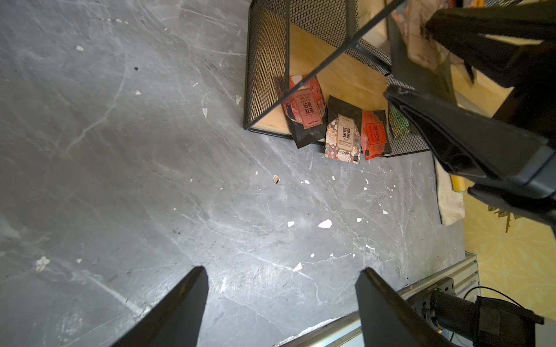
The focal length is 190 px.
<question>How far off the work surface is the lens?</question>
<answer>21.7 centimetres</answer>
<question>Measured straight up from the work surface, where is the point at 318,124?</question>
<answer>2.1 centimetres</answer>
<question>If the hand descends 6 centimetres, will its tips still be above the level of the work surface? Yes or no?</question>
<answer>Yes</answer>
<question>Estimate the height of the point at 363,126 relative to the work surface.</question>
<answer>1.9 centimetres</answer>
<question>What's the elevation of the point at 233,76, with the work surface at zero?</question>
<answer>0.0 centimetres</answer>
